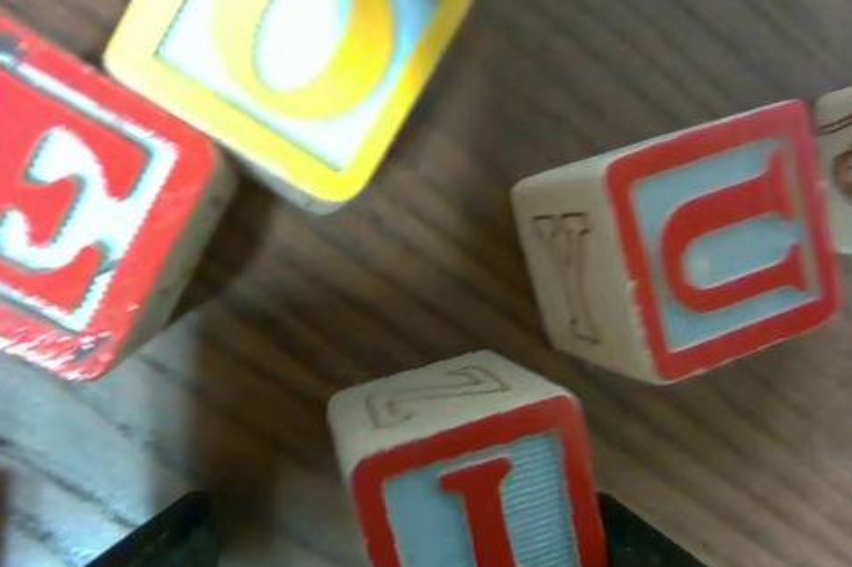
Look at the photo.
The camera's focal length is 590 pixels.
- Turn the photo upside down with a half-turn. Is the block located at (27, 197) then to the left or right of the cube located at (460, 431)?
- Right.
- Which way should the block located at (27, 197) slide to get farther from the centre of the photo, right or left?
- Left.
